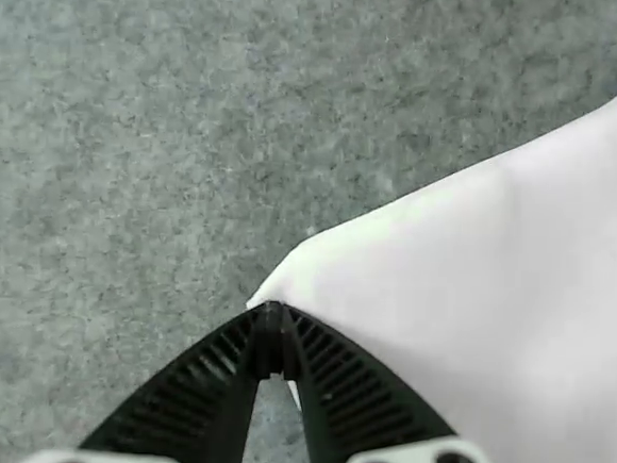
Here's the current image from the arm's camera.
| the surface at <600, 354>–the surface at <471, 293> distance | 1.4 inches. |
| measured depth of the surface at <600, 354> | 5.0 inches. |
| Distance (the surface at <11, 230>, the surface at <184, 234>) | 2.0 inches. |
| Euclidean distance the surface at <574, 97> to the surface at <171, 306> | 5.0 inches. |
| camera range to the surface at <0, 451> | 5.3 inches. |
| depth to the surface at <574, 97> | 5.4 inches. |
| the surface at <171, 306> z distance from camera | 5.3 inches. |
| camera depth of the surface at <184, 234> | 5.4 inches. |
